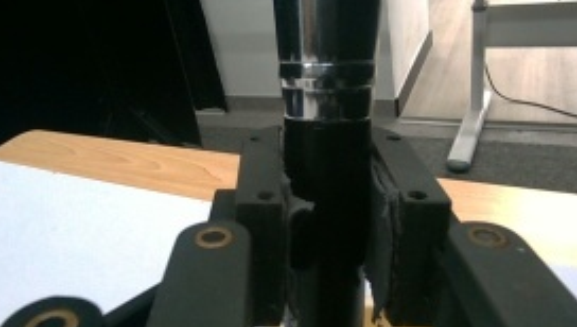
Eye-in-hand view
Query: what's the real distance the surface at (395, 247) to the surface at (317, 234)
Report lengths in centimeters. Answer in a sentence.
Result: The surface at (395, 247) and the surface at (317, 234) sit about 2 centimetres from each other.
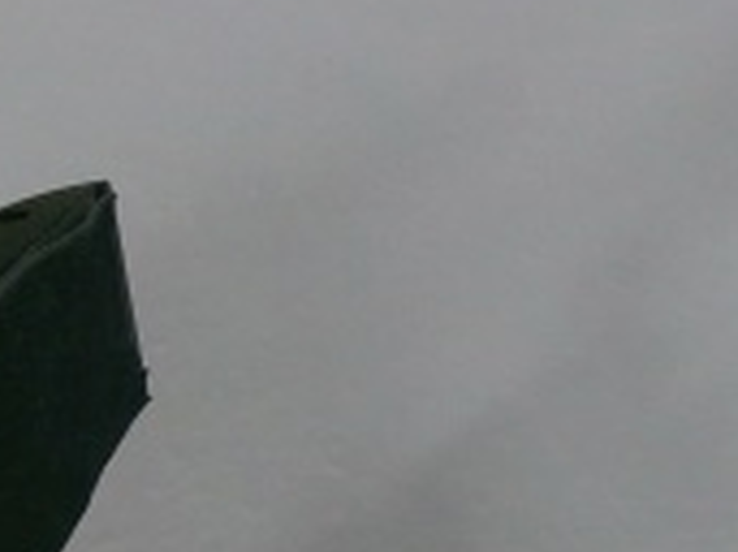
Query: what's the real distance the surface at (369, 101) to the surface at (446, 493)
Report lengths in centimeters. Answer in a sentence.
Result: The surface at (369, 101) and the surface at (446, 493) sit about 8 centimetres from each other.
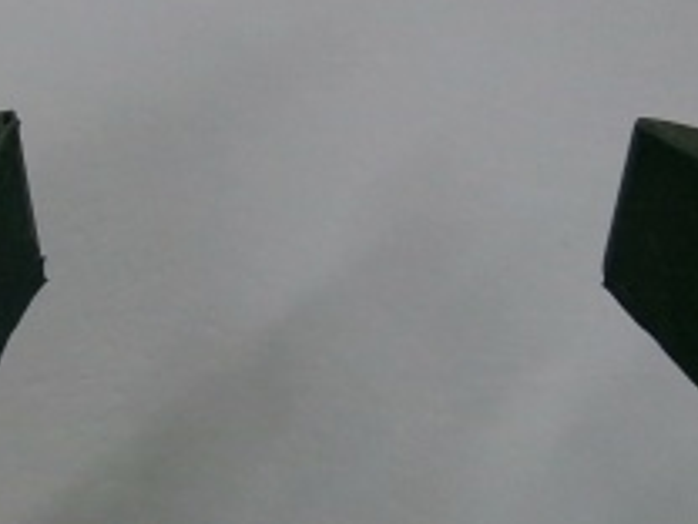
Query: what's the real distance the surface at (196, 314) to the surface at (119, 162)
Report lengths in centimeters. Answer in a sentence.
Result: The surface at (196, 314) and the surface at (119, 162) sit about 4 centimetres from each other.
